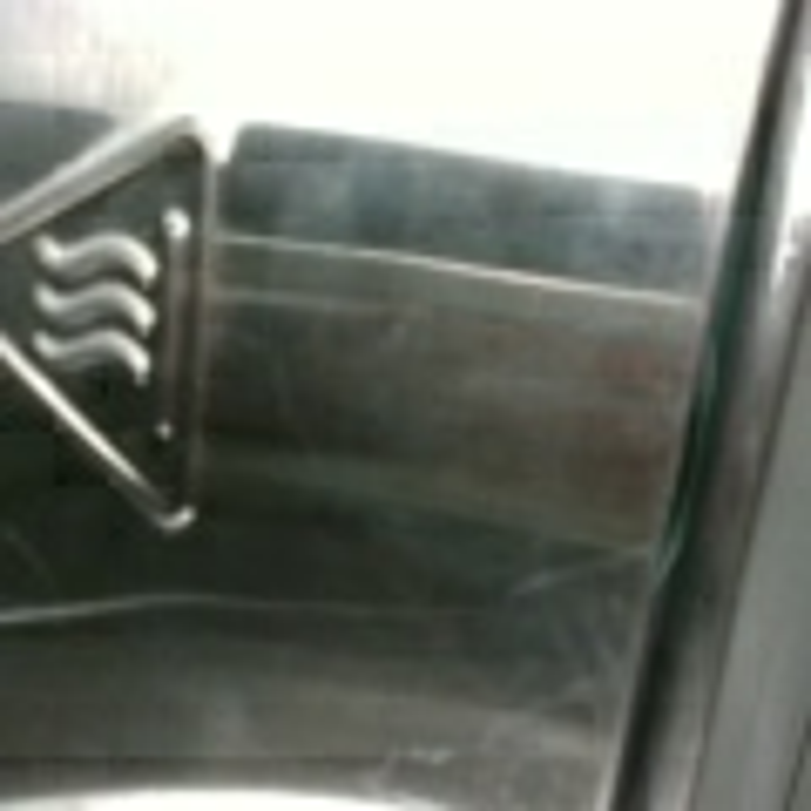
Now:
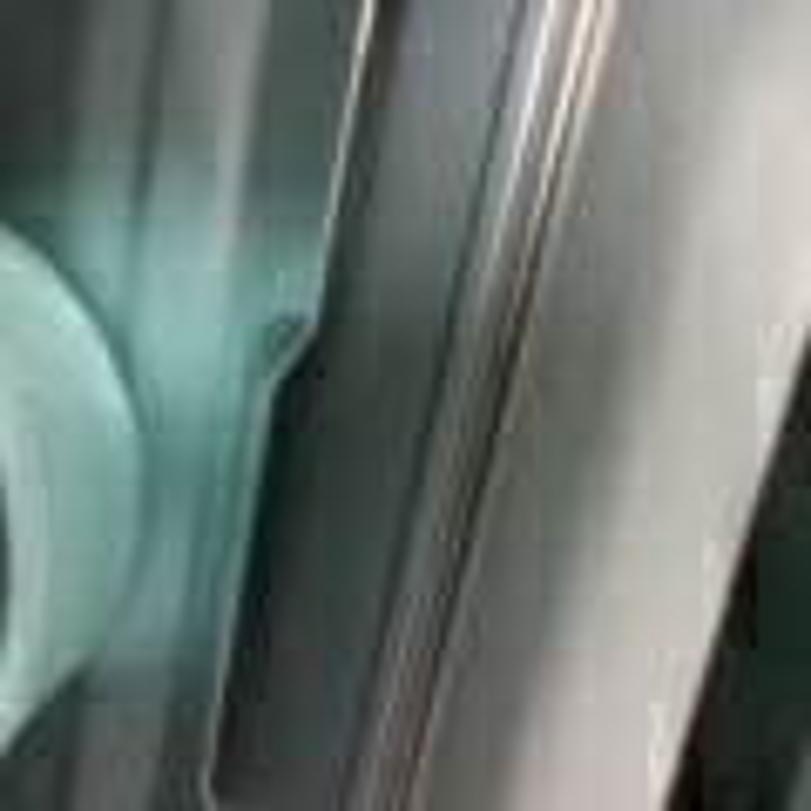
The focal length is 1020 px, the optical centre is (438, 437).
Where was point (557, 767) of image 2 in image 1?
out of view
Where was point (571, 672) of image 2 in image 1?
out of view
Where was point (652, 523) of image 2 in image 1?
out of view
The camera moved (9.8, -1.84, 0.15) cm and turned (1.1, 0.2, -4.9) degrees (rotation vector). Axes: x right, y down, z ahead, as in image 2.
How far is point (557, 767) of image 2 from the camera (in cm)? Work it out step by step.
Match in image 1: out of view, so can't triangulate
Depth ~ 26.8 cm
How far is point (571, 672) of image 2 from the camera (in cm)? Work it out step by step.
Match in image 1: out of view, so can't triangulate
Depth ~ 26.3 cm
